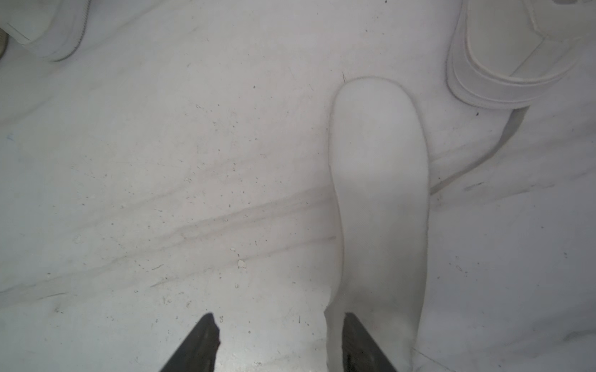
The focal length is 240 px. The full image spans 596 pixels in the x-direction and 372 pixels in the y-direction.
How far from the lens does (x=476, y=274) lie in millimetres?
192

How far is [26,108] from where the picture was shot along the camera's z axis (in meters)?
0.329

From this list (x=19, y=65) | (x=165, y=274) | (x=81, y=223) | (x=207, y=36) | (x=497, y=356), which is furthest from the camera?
(x=19, y=65)

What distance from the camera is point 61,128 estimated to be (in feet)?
1.000

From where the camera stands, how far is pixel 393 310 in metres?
0.184

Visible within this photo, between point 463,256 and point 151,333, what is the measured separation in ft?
0.913

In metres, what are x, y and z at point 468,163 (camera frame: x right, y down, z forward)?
(0.143, -0.018, 0.216)

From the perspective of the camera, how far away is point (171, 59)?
1.000 ft

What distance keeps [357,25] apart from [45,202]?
16.63 inches

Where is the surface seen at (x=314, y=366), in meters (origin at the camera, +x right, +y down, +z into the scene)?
(0.012, 0.133, 0.189)

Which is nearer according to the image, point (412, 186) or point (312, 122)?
point (412, 186)

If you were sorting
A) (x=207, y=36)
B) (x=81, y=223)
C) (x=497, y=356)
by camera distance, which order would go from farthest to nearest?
(x=207, y=36), (x=81, y=223), (x=497, y=356)

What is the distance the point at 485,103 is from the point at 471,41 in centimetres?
4.9

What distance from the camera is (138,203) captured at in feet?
0.833

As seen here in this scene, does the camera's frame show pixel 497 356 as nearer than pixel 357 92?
Yes

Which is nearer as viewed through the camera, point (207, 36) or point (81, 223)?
point (81, 223)

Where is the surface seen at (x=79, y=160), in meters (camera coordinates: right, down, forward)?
(-0.278, -0.030, 0.284)

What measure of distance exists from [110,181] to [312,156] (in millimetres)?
239

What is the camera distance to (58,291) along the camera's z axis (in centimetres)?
24.0

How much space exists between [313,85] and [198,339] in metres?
0.241

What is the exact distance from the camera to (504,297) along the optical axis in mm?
186

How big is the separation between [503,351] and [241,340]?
0.634 feet

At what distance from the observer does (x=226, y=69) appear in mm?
285
